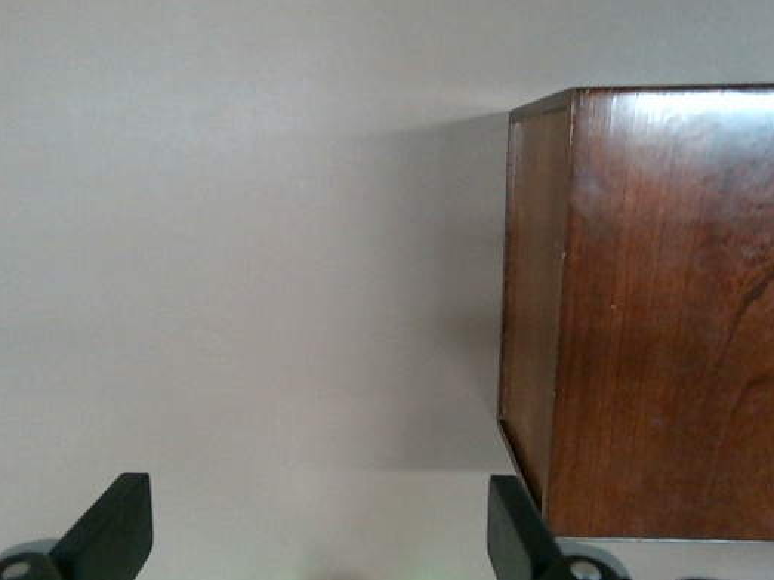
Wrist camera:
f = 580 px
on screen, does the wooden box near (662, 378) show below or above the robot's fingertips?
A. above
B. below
A
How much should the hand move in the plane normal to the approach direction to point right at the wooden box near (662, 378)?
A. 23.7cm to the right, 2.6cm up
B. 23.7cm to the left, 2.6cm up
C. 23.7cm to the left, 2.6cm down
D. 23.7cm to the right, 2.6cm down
D
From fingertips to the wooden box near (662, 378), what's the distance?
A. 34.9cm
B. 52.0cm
A
